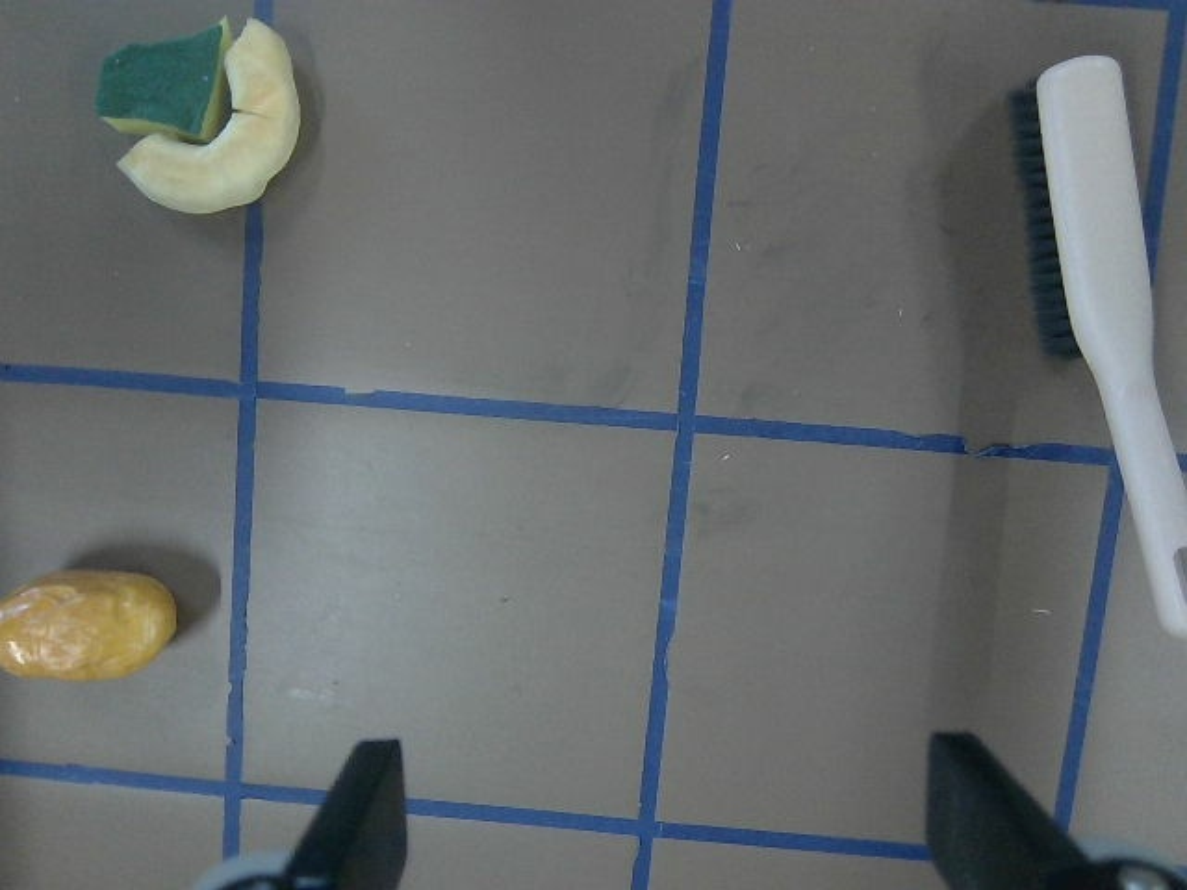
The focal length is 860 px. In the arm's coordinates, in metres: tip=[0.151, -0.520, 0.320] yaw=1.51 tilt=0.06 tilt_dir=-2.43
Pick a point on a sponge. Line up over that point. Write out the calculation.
Sponge: at (158, 88)
Where the gripper would land: (643, 517)
Gap right in the image ≈ -0.243 m
Gap up in the image ≈ 0.230 m
Image right, in the arm's axes = (cos(yaw), sin(yaw)) = (cos(1.51), sin(1.51)) = (0.061, 0.998)
Image up, in the arm's axes = (-sin(yaw), cos(yaw)) = (-0.998, 0.061)
Move = gap right * image right + gap up * image up = -0.243 * (0.061, 0.998) + 0.230 * (-0.998, 0.061) = (-0.244, -0.228) m
Target = tip + move = (0.151, -0.520) + (-0.244, -0.228) = (-0.093, -0.748) m
Distance to move = sqrt((-0.244)^2 + (-0.228)^2) = 0.334 m
Lined up already (within 0.02 m)? 0.334 >= 0.02, so no
